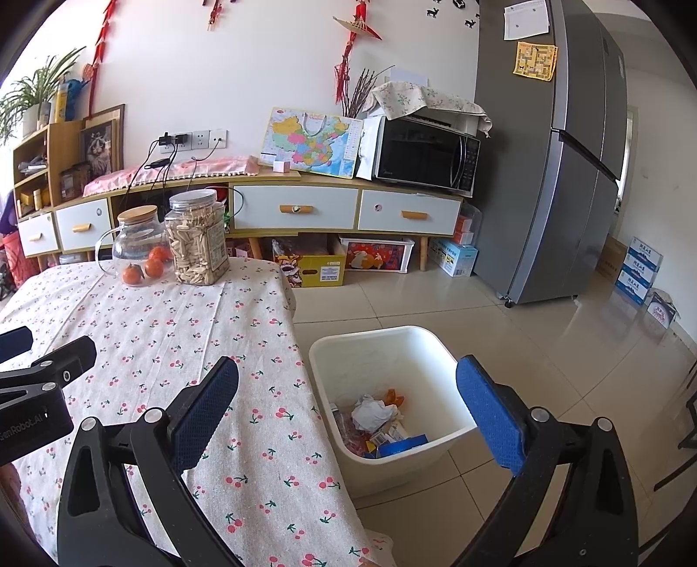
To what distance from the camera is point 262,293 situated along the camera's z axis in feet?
1.396

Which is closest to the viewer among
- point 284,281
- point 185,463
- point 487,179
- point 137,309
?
point 185,463

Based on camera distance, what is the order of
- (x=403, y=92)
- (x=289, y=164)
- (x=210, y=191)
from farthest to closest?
(x=289, y=164) → (x=403, y=92) → (x=210, y=191)

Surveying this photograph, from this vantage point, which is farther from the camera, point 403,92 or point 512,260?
point 512,260

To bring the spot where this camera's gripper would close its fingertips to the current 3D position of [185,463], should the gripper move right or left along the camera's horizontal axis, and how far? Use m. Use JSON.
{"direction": "left", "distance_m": 0.050}

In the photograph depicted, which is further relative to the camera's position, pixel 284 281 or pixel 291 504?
pixel 284 281

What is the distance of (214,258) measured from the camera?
414 millimetres

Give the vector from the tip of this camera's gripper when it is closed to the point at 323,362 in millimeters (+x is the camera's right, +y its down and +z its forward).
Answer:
(-44, 92, 301)

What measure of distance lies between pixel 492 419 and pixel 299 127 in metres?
1.222

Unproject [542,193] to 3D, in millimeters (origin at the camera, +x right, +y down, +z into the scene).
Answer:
(781, -367, 833)

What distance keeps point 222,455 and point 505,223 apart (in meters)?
1.276

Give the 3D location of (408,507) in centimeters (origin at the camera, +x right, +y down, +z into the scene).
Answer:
(11.9, 44.0, 38.5)

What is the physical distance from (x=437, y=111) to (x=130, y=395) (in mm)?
1247

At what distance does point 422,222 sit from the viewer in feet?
3.699

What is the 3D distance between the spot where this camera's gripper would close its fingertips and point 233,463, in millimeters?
166

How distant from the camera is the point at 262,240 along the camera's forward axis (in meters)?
1.046

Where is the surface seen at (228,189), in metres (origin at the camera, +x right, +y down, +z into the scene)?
(-0.472, -0.371, 0.931)

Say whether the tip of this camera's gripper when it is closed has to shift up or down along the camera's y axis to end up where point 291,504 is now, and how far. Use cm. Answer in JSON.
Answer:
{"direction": "down", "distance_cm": 14.3}

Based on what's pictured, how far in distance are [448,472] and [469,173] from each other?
1.084m

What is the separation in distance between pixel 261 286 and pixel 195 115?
1036mm

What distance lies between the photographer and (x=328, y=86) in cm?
96.8

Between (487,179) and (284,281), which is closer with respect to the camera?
(284,281)

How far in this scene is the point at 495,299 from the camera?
3.732 ft

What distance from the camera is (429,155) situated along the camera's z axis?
0.935 m

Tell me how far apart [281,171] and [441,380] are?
36.00 inches

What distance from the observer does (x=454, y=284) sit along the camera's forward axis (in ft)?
4.017

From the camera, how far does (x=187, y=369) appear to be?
262mm
